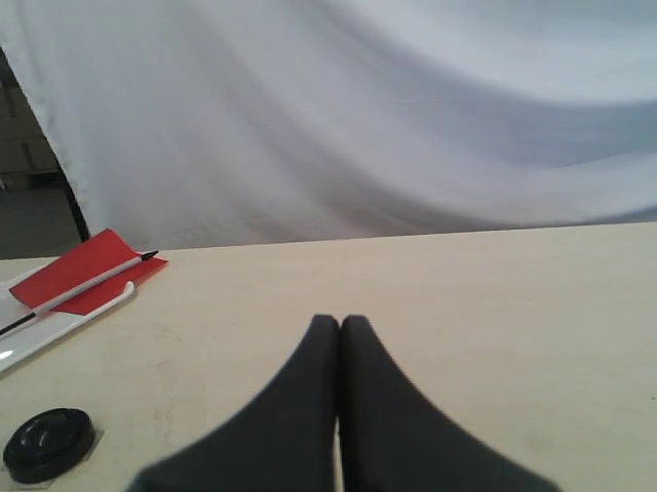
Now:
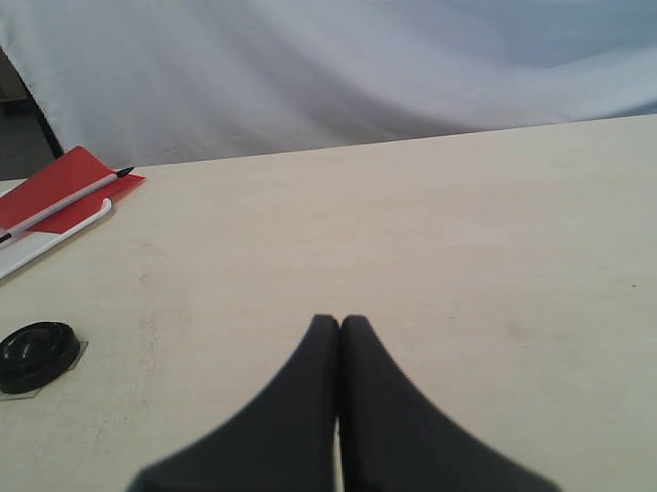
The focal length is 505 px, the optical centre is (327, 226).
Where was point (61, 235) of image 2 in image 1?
[84, 316]
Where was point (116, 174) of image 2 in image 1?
[141, 257]
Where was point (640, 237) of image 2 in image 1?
[656, 342]
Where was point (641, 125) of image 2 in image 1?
[651, 226]
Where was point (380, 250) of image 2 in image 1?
[396, 345]
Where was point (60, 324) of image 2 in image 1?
[77, 411]
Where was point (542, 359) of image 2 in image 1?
[562, 471]
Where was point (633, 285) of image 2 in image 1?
[652, 394]
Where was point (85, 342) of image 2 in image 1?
[101, 432]
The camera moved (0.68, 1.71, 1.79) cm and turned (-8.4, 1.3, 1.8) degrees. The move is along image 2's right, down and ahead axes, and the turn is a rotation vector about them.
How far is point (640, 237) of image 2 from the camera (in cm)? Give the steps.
Same point in image 1: (656, 342)
Lens distortion: small
Corrected for the turn = (656, 342) rotated by (8.4, -1.3, -1.8) degrees = (636, 255)
Disparity in y = 255 − 237 = 18 px
Pixels from centre = 255 − 226 = 29 px
Depth = (focal length × move down − pixels from centre × move ahead) / disparity = (505 × 1.71 − 29 × 1.79) / 18 = (863.55 − 51.91) / 18 = 811.64 / 18 = 45.1 cm
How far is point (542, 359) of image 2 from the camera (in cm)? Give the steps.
Same point in image 1: (562, 471)
Lens distortion: small
Corrected for the turn = (562, 471) rotated by (8.4, -1.3, -1.8) degrees = (542, 376)
Disparity in y = 376 − 359 = 17 px
Pixels from centre = 376 − 226 = 150 px
Depth = (focal length × move down − pixels from centre × move ahead) / disparity = (505 × 1.71 − 150 × 1.79) / 17 = (863.55 − 268.5) / 17 = 595.05 / 17 = 35.0 cm
